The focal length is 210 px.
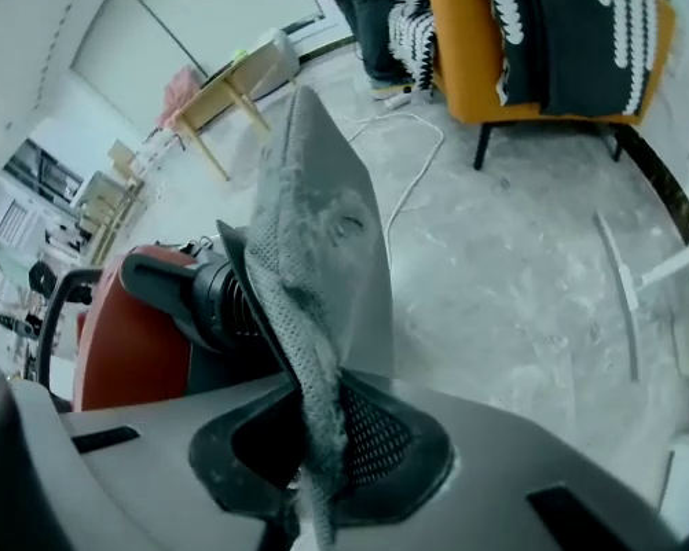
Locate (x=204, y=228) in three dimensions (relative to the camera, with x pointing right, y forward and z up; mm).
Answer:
(-722, 923, 243)

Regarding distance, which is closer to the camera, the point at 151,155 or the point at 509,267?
the point at 509,267

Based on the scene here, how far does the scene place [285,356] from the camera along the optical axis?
9.2 centimetres

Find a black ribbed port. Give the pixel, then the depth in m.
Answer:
[213, 302], 0.100 m

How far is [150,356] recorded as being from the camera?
0.296ft

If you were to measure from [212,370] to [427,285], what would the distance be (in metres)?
0.437

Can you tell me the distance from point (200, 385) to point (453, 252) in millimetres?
510

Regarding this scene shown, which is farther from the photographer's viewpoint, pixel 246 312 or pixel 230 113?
pixel 230 113

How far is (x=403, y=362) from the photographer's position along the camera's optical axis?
415 millimetres

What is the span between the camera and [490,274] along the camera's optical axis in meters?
0.414

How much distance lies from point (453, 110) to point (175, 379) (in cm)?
65.4

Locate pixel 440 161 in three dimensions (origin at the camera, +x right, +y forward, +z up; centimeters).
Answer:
(29.9, 56.6, 34.4)

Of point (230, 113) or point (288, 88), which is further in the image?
point (230, 113)

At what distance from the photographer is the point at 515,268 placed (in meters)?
0.397

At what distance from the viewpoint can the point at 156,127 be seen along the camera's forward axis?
2.214 meters

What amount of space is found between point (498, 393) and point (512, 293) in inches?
7.99

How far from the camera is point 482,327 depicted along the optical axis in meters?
0.384

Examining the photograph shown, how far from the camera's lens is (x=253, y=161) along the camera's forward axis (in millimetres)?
1001
